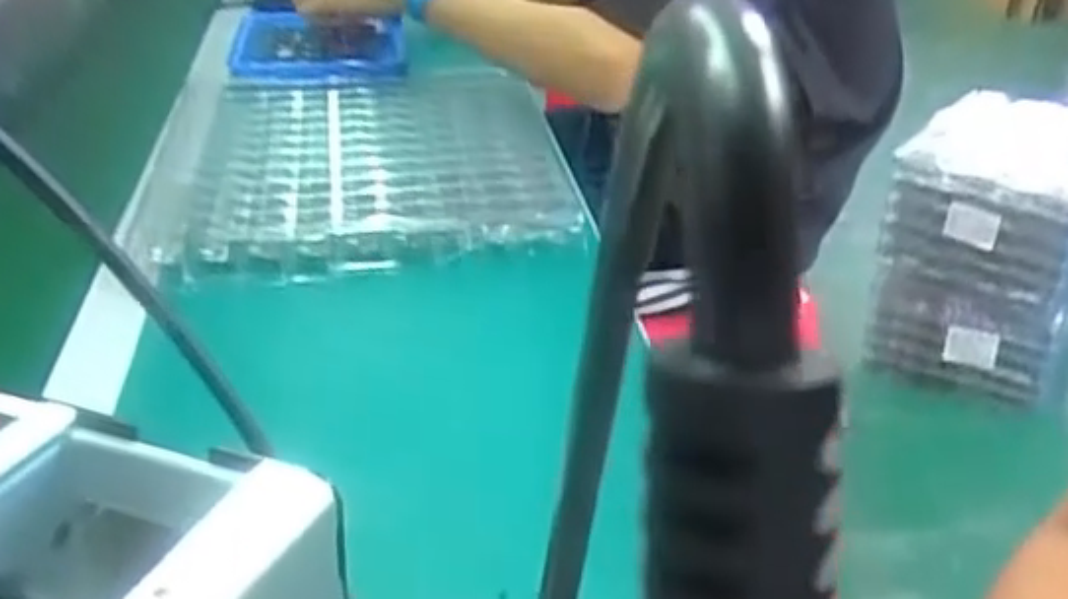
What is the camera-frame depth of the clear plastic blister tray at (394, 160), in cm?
90.0
